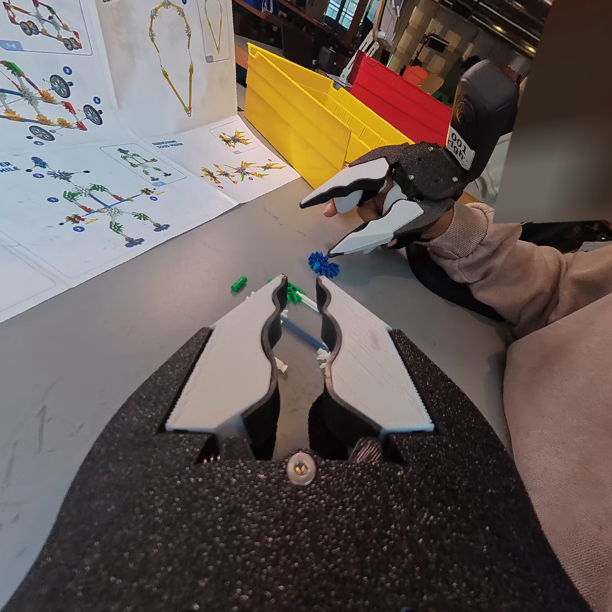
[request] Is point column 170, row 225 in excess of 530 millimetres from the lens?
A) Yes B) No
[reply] B)
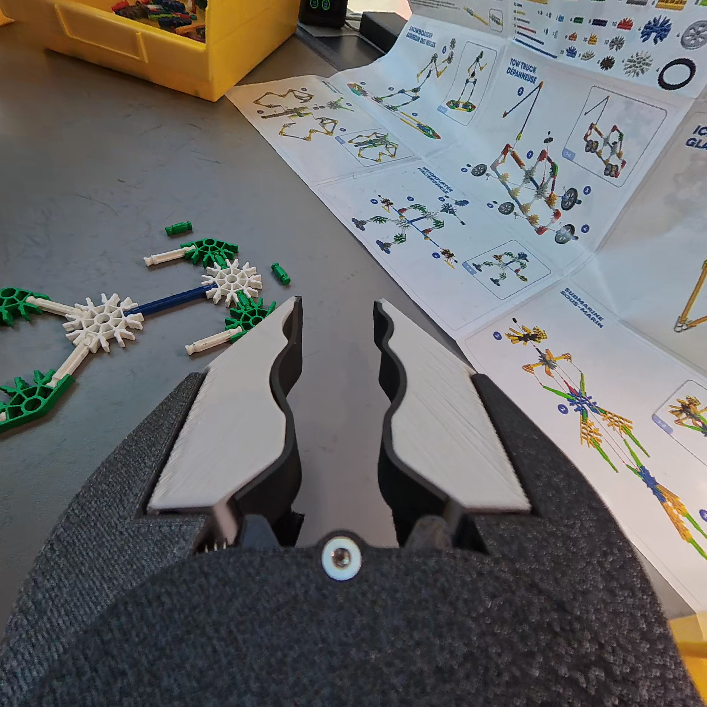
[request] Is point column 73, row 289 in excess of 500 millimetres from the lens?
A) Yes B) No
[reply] B)
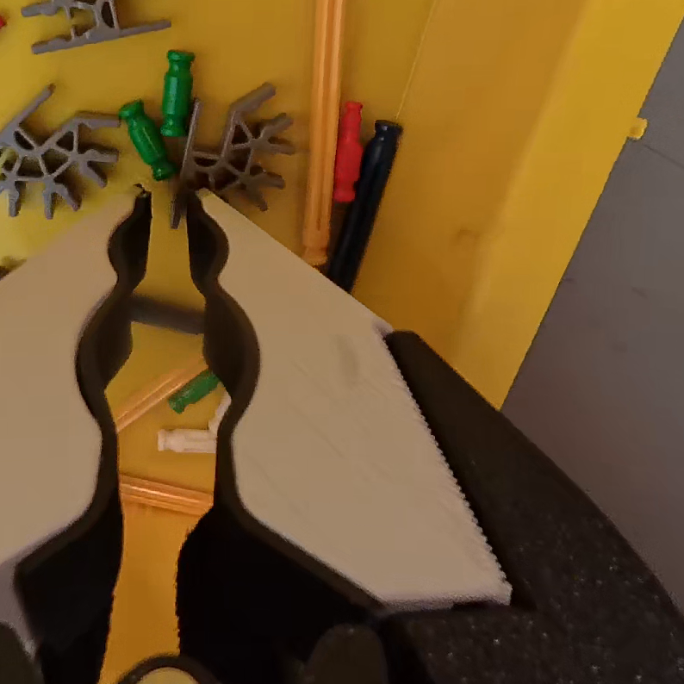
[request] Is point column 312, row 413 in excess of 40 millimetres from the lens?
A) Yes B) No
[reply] A)
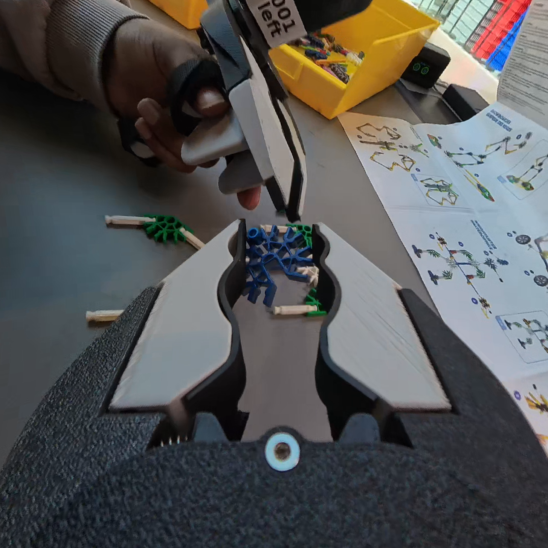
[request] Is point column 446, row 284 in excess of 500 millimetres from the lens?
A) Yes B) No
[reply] B)
